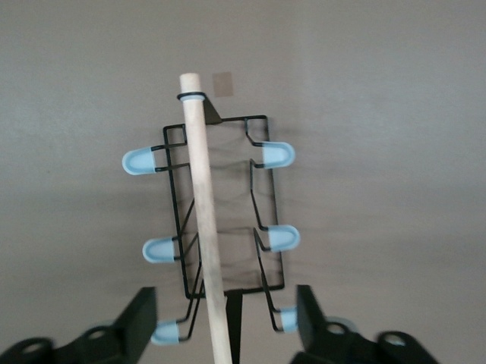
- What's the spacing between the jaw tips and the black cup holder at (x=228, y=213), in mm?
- 223mm
